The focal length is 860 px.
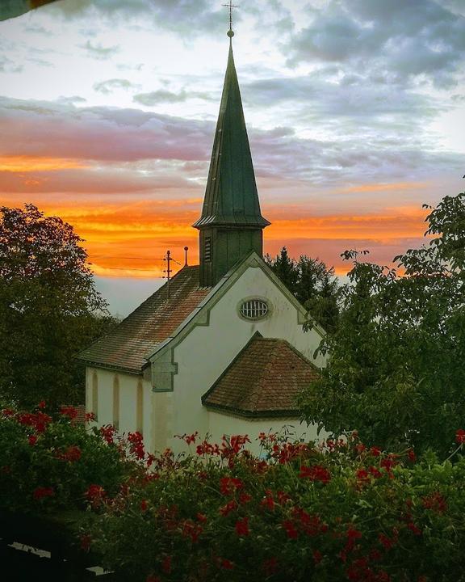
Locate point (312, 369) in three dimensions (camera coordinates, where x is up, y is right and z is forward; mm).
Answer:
(-2459, 2535, 27125)

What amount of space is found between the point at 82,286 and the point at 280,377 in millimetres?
15528

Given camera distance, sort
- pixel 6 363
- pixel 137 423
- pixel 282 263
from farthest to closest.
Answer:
1. pixel 282 263
2. pixel 6 363
3. pixel 137 423

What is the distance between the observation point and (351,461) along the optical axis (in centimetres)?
741

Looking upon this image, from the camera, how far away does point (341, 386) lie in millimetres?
16422

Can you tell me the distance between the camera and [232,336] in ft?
96.2

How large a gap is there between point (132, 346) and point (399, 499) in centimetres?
2657

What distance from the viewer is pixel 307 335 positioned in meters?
30.0

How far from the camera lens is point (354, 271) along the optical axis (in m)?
16.4

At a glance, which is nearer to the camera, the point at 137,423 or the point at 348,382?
the point at 348,382

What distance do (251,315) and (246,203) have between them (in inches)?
187

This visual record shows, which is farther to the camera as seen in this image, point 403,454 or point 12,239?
point 12,239

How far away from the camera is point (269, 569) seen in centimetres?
587

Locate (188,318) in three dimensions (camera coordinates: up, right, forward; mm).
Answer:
(-914, -1486, 29031)

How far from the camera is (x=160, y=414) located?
92.1 ft

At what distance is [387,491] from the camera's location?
20.5 feet

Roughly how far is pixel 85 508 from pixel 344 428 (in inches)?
325

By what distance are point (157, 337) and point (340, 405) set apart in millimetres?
15928

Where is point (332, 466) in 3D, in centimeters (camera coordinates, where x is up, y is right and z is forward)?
(-148, 84, 727)

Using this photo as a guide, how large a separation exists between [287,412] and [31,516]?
1813 cm

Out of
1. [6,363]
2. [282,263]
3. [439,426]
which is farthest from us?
[282,263]

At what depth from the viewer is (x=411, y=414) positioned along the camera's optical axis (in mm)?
14164

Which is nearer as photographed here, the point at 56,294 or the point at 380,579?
the point at 380,579
